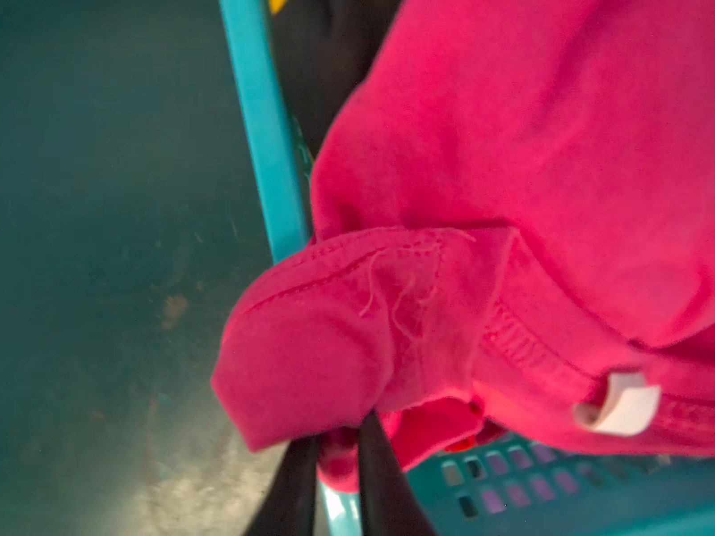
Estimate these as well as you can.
Prompt: Which is the more faraway one, the surface at [56, 151] or the surface at [398, 212]?
Response: The surface at [56, 151].

Prompt: what depth is the surface at [494, 431] at
Report lengths in inches.
Response: About 5.7 inches.

Prompt: Where in the image do you see a small white label, and how far from the camera (in inches)?
Response: [619, 408], 4.4 inches

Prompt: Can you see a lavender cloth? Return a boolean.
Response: False

